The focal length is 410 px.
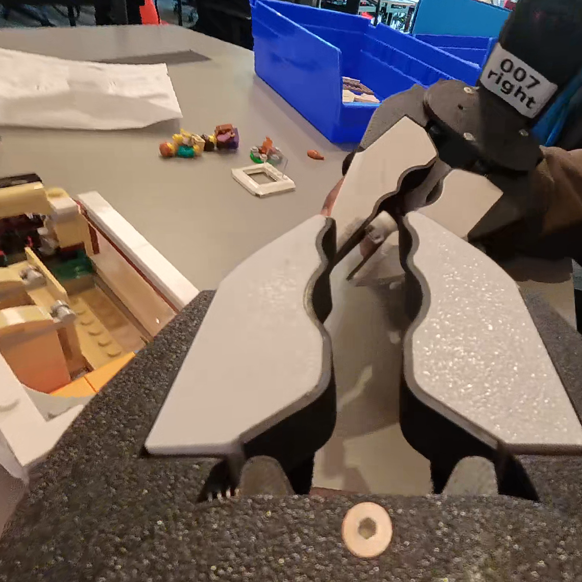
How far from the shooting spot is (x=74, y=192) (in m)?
0.327

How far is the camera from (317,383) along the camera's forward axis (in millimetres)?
75

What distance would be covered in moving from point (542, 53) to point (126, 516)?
0.230 meters

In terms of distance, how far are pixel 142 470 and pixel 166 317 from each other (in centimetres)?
12.2

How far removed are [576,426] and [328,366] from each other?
0.042 metres

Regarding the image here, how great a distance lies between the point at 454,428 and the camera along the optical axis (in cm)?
6.5

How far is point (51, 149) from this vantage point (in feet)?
1.215

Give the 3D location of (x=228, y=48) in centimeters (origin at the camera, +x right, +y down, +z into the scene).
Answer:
(-10.5, -43.7, 73.1)

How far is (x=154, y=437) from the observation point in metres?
0.072

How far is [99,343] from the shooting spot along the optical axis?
20.4 centimetres

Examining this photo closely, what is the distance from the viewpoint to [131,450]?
0.071 metres

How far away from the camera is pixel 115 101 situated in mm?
401

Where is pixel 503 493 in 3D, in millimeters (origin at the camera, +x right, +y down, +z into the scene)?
(34, 32, 63)

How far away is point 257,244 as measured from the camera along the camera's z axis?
1.003ft

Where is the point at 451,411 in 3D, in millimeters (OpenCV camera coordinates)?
(27, 20, 66)
